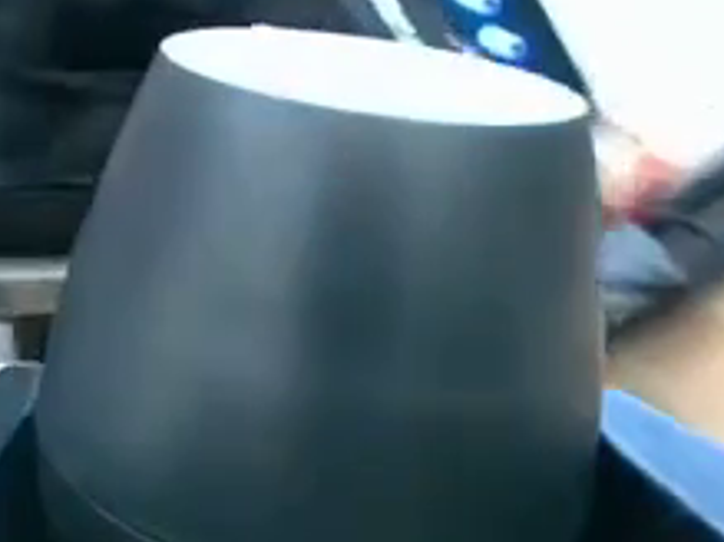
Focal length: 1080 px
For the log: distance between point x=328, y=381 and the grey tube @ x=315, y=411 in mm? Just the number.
2

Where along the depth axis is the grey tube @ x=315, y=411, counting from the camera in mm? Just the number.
76

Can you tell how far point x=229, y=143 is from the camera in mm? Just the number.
75

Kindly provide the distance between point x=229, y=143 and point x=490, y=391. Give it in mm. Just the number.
26

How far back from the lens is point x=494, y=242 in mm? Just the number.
79

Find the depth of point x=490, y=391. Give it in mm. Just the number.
80

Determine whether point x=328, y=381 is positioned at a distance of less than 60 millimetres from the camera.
No

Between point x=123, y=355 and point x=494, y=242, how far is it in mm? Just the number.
28

